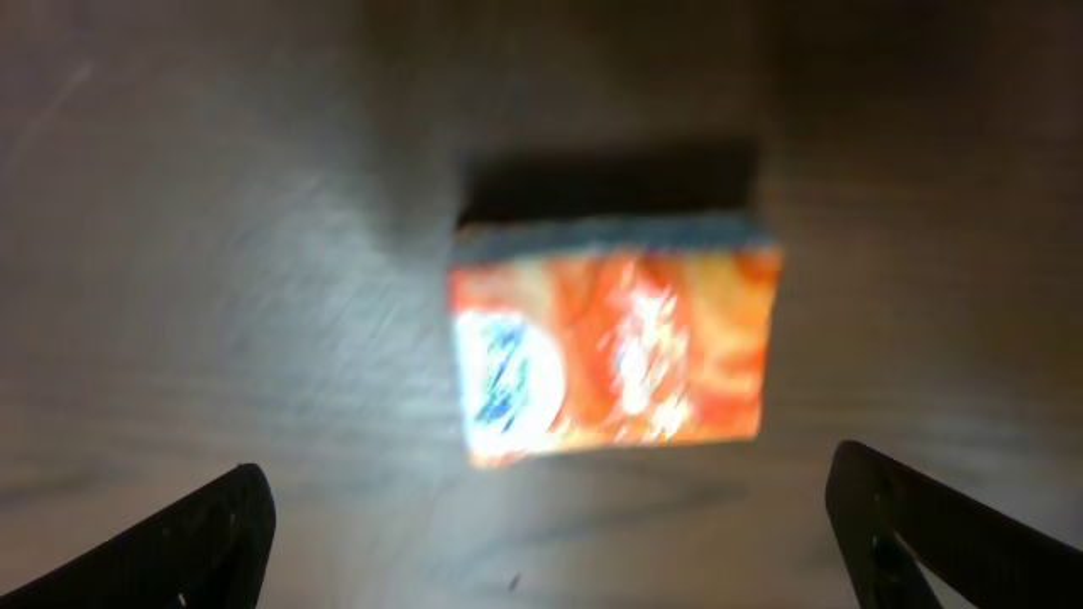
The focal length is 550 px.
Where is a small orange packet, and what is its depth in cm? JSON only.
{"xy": [611, 307], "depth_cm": 12.1}
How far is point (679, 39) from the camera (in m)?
0.125
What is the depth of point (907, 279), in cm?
15.7
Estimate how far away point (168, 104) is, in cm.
12.3
